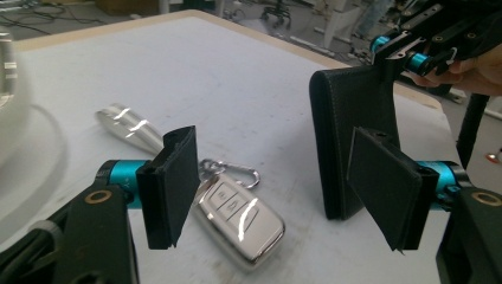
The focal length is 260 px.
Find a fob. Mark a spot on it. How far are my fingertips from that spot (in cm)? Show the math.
Where the fingertips would meet: at (273, 158), depth: about 11.4 cm
Fob: at (244, 225), depth: about 16.3 cm
Ahead = object depth - fingertip depth = 16.3 - 11.4 = 4.9 cm
Right of the fingertips: about -1.4 cm
Down from the fingertips: about 4.6 cm
Straight-line distance = sqrt(ahead^2 + right^2 + down^2) = sqrt(4.9^2 + (-1.4)^2 + 4.6^2) = 6.9 cm
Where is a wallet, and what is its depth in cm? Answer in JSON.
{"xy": [351, 91], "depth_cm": 19.2}
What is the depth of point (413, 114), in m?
0.390
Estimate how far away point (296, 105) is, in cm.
33.1
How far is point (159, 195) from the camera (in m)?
0.072
